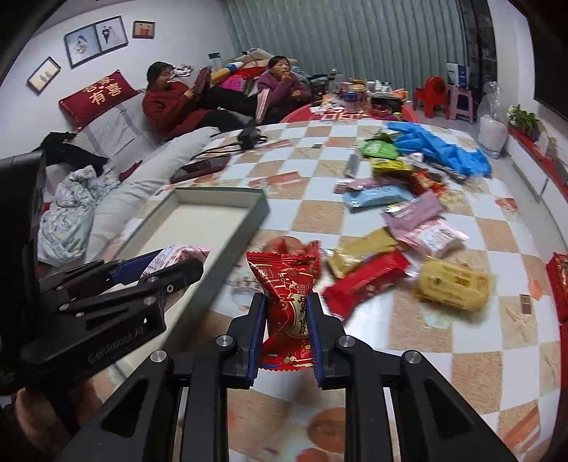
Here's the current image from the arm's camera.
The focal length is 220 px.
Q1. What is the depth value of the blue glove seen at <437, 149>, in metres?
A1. 0.289 metres

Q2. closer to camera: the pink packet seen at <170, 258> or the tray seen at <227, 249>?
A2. The pink packet

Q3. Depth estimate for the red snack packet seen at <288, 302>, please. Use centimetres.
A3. 10.6 centimetres

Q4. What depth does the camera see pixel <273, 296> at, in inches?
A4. 4.3 inches

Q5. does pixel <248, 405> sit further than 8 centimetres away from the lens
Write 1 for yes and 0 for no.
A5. 1

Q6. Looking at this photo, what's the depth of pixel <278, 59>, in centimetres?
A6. 129.4 centimetres

